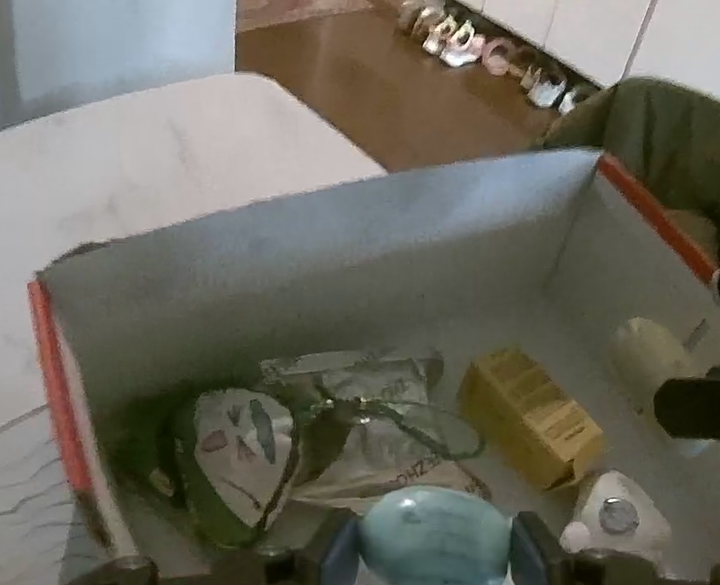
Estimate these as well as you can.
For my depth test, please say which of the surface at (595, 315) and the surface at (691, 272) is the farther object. the surface at (595, 315)
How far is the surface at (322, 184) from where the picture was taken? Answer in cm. 44.0 centimetres
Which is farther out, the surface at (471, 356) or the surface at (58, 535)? the surface at (471, 356)
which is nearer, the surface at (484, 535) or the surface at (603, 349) the surface at (484, 535)
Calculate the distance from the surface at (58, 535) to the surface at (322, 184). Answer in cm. 28.6 centimetres
